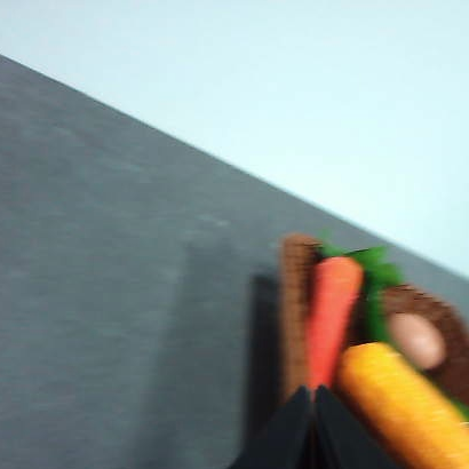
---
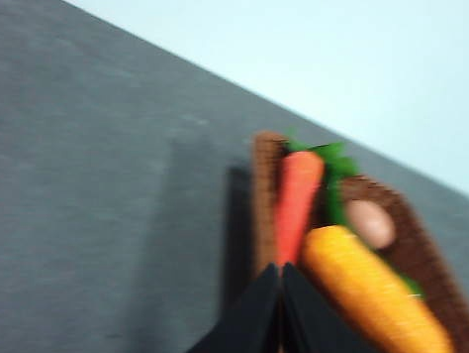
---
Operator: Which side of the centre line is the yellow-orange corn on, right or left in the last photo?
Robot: right
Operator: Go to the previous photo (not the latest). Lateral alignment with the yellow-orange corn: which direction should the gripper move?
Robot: right
